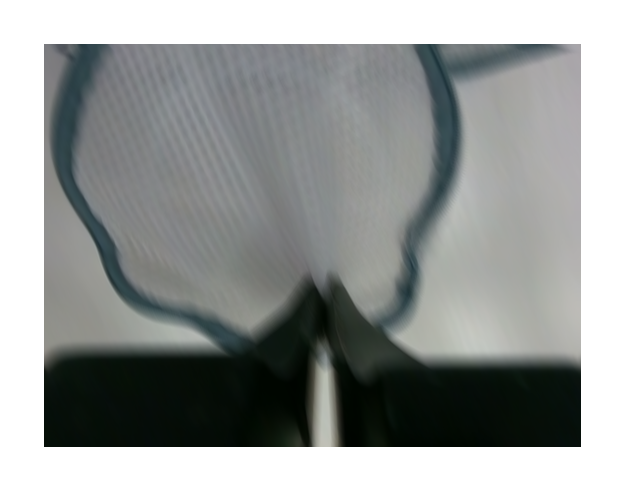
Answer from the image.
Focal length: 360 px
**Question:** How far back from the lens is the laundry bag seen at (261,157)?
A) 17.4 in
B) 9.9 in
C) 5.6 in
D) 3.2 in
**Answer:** C

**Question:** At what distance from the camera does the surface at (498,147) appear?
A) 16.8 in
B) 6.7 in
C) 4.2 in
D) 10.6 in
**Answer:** B

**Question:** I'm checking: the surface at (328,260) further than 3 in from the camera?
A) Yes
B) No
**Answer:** A

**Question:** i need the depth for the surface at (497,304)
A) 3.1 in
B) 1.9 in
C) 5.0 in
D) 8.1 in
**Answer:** D

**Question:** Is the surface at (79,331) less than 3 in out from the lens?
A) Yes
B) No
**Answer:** B

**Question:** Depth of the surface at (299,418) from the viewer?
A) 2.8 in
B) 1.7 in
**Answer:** A

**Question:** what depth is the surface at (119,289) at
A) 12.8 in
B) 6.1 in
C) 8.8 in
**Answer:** B

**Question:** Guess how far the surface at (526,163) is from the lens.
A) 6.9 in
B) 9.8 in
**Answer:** A

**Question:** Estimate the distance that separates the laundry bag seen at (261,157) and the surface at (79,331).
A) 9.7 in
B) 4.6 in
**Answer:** B

